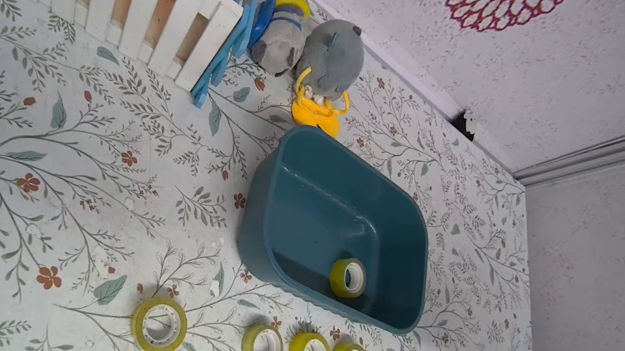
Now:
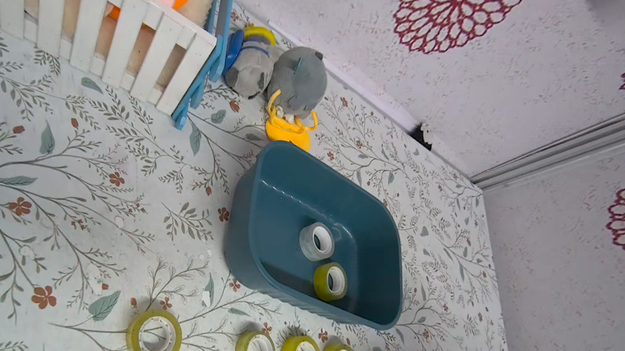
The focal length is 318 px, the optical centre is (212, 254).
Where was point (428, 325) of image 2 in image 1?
[449, 329]
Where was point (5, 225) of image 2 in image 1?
[12, 202]
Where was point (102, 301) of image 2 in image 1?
[108, 284]
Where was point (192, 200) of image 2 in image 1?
[207, 184]
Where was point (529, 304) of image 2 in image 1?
[562, 314]
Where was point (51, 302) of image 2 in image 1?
[56, 283]
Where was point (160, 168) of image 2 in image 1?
[175, 148]
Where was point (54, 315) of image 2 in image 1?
[58, 297]
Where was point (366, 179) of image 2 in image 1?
[397, 170]
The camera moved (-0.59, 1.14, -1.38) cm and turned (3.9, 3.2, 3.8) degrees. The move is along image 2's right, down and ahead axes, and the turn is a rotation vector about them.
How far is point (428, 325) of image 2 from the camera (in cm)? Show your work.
Match in image 1: (449, 329)
Lens distortion: small
Without the rotation = (449, 329) rotated by (-3.9, -3.2, -3.8) degrees = (431, 334)
Disparity in y = 334 - 325 = 9 px, too small to triangulate
Depth: about 54.5 cm
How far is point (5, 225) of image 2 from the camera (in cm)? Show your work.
Match in image 1: (12, 202)
Lens distortion: small
Without the rotation = (12, 202) rotated by (-3.9, -3.2, -3.8) degrees = (-14, 237)
Disparity in x = -14 - 5 = -19 px
Pixels from centre = -14 - 212 = -226 px
Depth = (focal length * move right - pixels from centre * move ahead) / disparity = (318 * (-0.59) - (-226) * (-1.38)) / (-19) = (-187.62 - 311.88) / (-19) = -499.5 / (-19) = 26.3 cm
